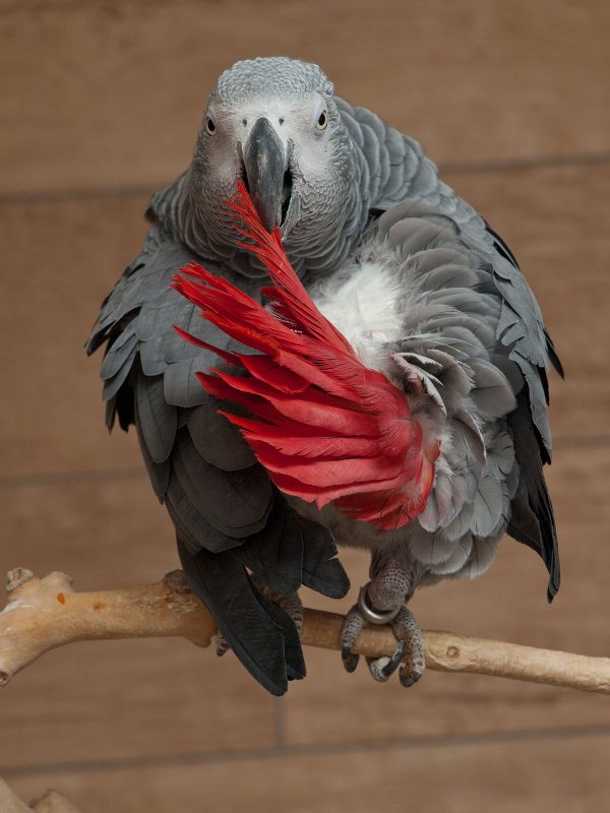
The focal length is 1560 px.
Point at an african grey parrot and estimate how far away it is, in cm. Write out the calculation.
Pixel: (382, 322)
Endpoints: (270, 58), (382, 678)
Size in pixels = sqrt((382 - 270)**2 + (678 - 58)**2) = 630 px
Actual size ~ 24.0 cm
Distance = focal length * actual size / size in pixels = 1560 * 24.0 / 630 = 59.4 cm
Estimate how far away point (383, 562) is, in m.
0.639
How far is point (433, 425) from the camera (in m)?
0.575
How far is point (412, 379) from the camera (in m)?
0.565
